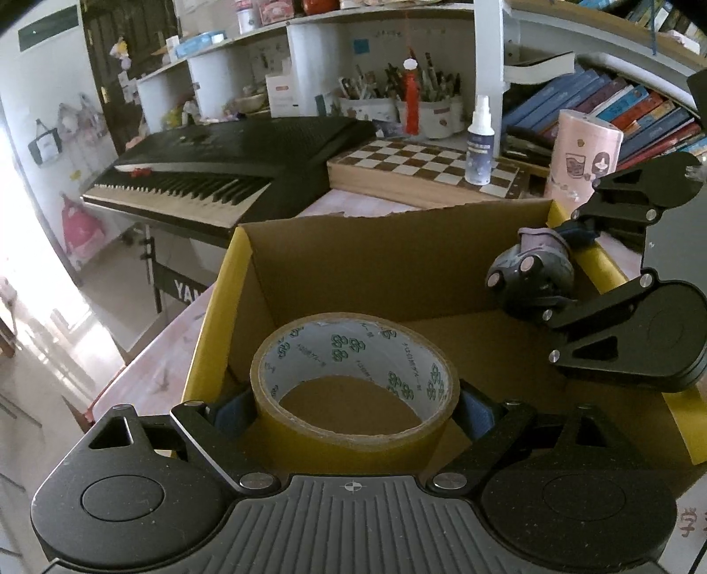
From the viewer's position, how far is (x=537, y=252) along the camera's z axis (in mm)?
171

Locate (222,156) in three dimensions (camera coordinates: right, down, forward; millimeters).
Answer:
(-276, -309, 597)

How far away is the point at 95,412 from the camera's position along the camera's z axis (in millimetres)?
241

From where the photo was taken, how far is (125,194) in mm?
641

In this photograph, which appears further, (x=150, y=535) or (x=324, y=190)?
(x=324, y=190)

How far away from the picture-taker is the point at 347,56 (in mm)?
678

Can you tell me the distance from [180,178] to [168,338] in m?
0.47

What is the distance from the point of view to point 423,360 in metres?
0.15

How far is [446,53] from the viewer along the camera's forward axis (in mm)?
578

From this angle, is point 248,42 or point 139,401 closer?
point 139,401

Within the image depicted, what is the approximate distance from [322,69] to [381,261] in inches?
26.02

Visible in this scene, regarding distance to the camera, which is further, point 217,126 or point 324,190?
point 217,126

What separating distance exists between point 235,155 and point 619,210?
0.64 metres

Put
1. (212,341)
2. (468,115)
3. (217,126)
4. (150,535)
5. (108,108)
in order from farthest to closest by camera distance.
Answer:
(108,108) → (217,126) → (468,115) → (212,341) → (150,535)

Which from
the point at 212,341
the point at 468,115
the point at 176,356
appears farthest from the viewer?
the point at 468,115

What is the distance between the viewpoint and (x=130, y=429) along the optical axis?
68 mm

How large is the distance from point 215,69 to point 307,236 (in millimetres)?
928

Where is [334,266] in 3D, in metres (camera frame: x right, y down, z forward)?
(-0.015, -0.028, 0.239)

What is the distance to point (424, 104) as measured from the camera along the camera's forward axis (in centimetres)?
57.2

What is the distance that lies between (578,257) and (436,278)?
11.1cm

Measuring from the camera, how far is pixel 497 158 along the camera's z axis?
1.477 ft

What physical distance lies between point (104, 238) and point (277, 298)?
7.856ft

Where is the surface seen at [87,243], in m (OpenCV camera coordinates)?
(-1.872, -0.431, 1.712)
